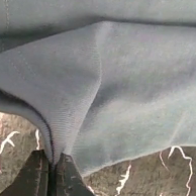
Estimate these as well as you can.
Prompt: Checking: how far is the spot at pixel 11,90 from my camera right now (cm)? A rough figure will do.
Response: Estimated at 18 cm.

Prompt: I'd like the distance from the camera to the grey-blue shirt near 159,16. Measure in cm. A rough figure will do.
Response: Depth: 21 cm.

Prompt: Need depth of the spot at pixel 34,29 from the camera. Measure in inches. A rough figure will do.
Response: Looks like 7 in.

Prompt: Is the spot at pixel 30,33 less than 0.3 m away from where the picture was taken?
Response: yes

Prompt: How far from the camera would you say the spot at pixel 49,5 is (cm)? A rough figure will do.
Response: That's 18 cm.

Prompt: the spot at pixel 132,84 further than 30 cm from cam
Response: no

